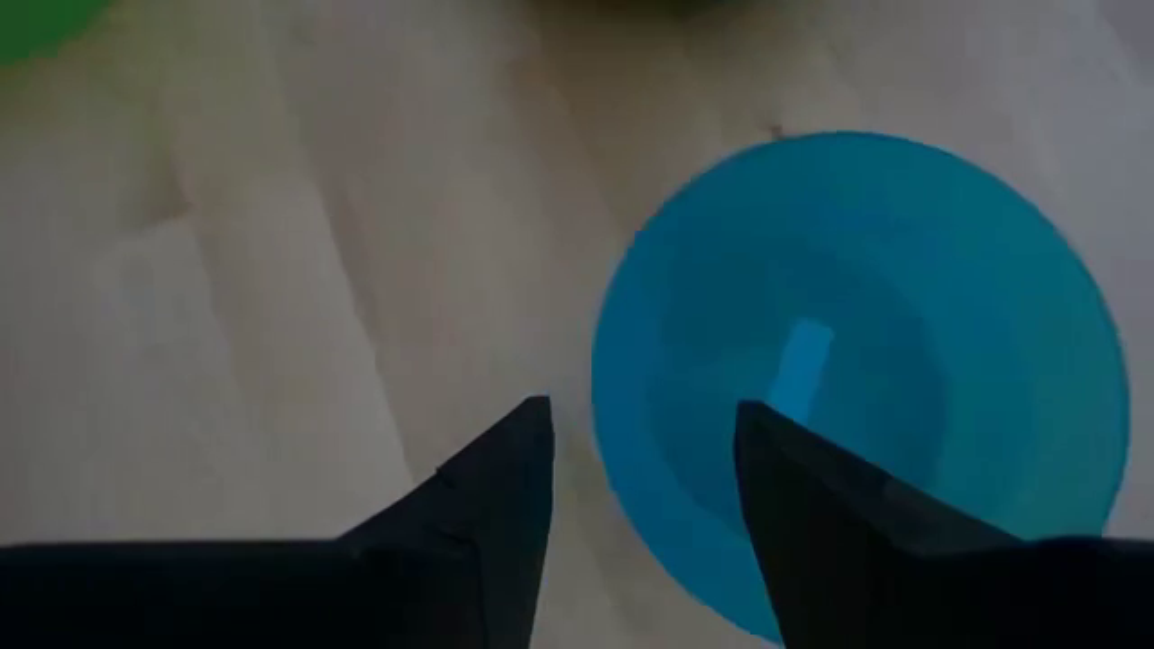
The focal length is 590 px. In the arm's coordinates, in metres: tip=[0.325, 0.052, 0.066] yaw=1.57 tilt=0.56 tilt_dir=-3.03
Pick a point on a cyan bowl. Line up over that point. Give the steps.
Cyan bowl: pixel (866, 361)
Going straight down, the gripper lands at: (631, 432)
Error right in the picture ≈ 0.070 m
Error up in the picture ≈ 0.021 m
Picture right, in the arm's axes = (cos(yaw), sin(yaw)) = (cos(1.57), sin(1.57)) = (0.001, 1.000)
Picture up, in the arm's axes = (-sin(yaw), cos(yaw)) = (-1.000, 0.001)
Move = error right × picture right + error up × picture up = 0.070 × (0.001, 1.000) + 0.021 × (-1.000, 0.001) = (-0.021, 0.070) m
Target = tip + move = (0.325, 0.052) + (-0.021, 0.070) = (0.304, 0.122) m
Distance to move = √((-0.021)² + 0.070²) = 0.073 m
Lined up already (within 0.02 m)? 0.073 ≥ 0.02, so no
